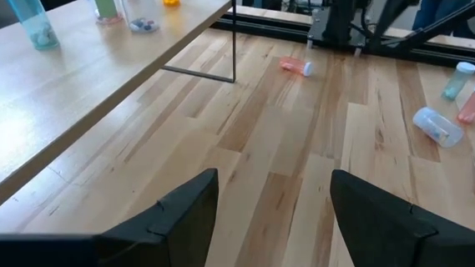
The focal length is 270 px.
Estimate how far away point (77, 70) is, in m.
0.238
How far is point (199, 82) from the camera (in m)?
0.493
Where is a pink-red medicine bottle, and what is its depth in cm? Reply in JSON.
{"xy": [297, 66], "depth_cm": 52.8}
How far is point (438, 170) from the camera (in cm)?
35.5
